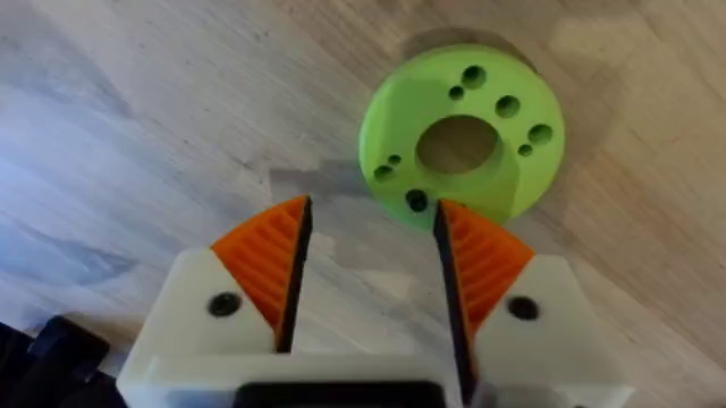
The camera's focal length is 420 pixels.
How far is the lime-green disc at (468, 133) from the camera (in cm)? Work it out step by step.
True span ≈ 9.3 cm
Opposite edges: (360, 144), (563, 125)
Span in the image = √((563 - 360)² + (144 - 125)²) = 204 px
Depth = focal length × true span / span in the image = 420 × 9.3 / 204 = 19.1 cm
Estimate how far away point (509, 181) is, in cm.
19.9
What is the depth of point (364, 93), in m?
0.193
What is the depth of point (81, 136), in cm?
21.9
